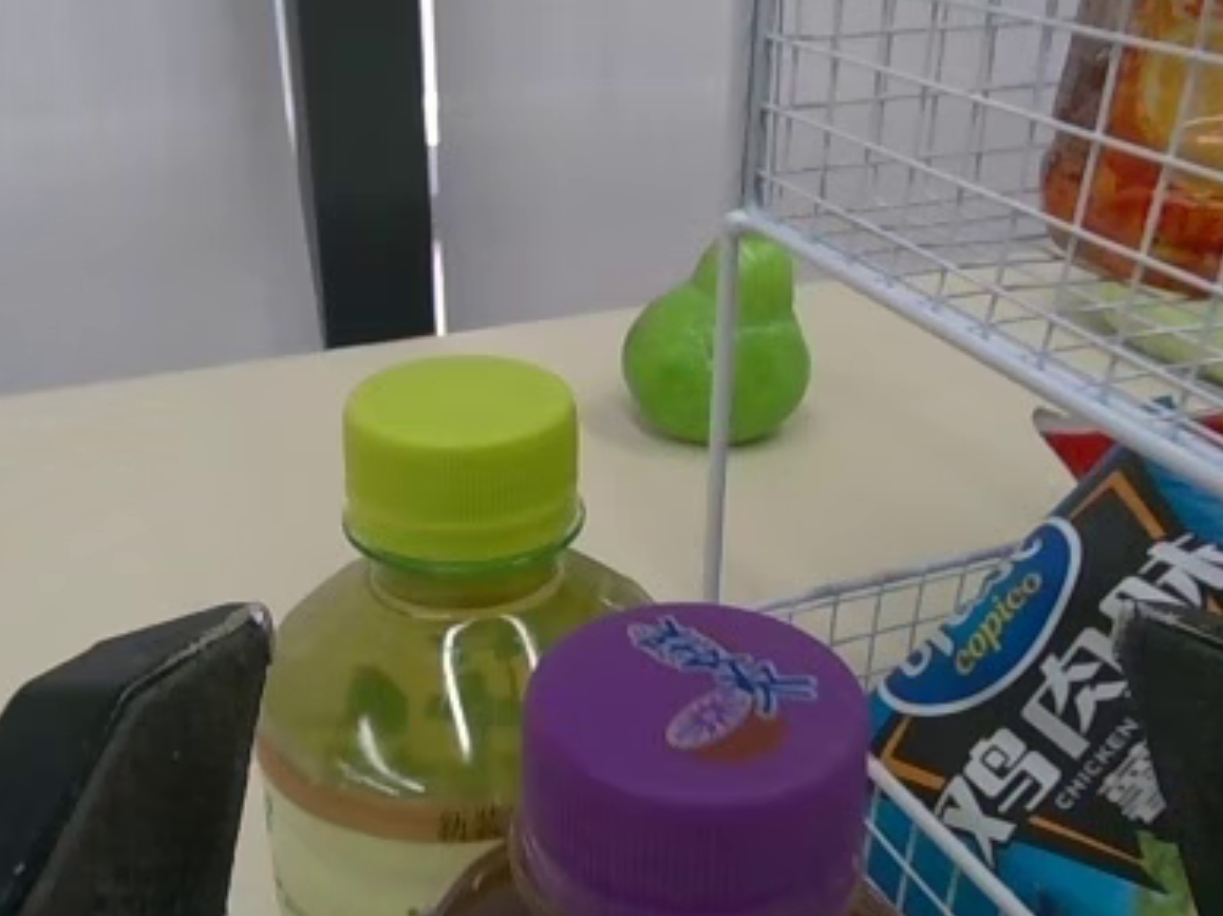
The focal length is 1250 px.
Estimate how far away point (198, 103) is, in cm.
67.1
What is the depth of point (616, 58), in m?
0.73
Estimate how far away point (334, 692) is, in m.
0.17
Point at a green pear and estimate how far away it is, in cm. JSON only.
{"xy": [670, 347], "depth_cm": 50.3}
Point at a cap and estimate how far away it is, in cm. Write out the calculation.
Pixel: (698, 790)
Endpoints: (524, 784), (866, 784)
Apparent span = 866 - 524 = 342 px
True span ≈ 2.7 cm
Distance from the camera = focal length × true span / apparent span = 1250 × 2.7 / 342 = 9.9 cm
